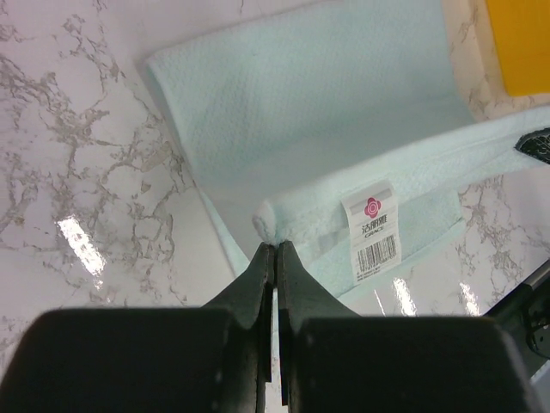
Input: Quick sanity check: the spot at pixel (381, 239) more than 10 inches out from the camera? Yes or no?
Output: no
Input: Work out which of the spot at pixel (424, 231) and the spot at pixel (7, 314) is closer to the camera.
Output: The nearer one is the spot at pixel (7, 314).
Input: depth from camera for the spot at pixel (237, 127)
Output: Approximately 9.6 inches.
